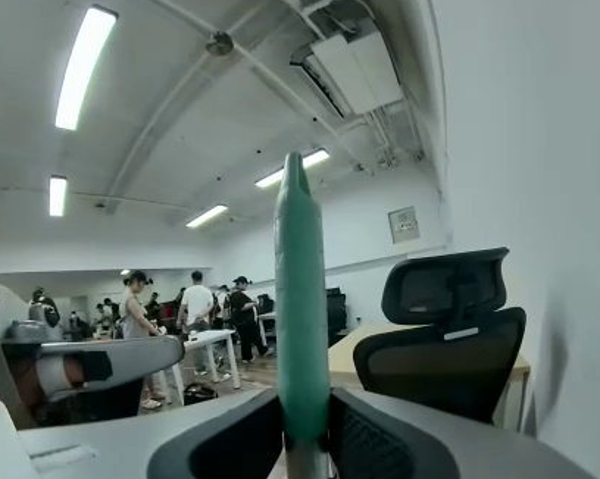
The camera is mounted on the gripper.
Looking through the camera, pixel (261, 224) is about 17.2 ft away.
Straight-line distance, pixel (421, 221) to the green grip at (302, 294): 12.6 ft.
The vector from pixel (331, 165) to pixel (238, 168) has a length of 5.3 ft.
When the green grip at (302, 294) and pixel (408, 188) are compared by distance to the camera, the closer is the green grip at (302, 294).
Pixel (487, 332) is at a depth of 1.5 ft.
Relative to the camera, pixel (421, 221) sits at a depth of 11.1 ft.
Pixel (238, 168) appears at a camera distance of 12.8 ft.
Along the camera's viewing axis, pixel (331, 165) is 12.8 ft out.
